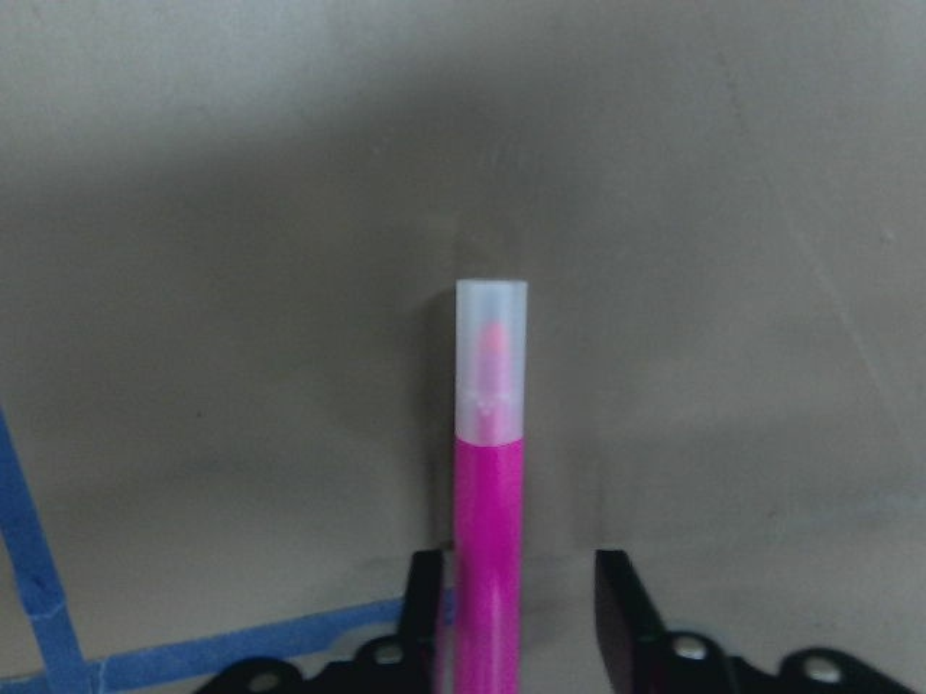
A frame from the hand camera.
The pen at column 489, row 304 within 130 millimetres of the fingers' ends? yep
